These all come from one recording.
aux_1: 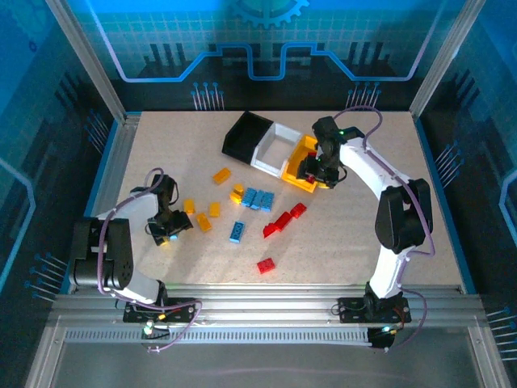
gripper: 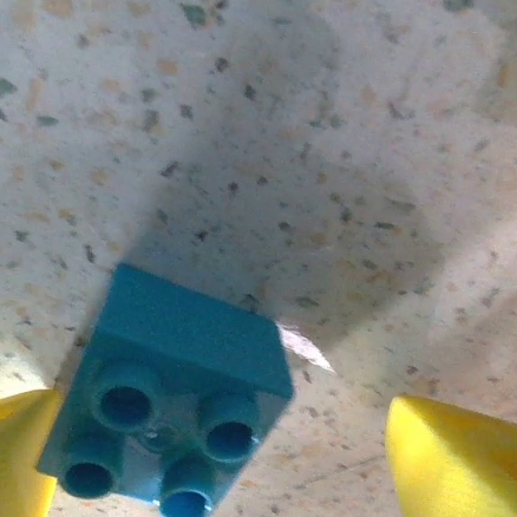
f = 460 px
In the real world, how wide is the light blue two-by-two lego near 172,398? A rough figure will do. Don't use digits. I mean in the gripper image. thirty millimetres
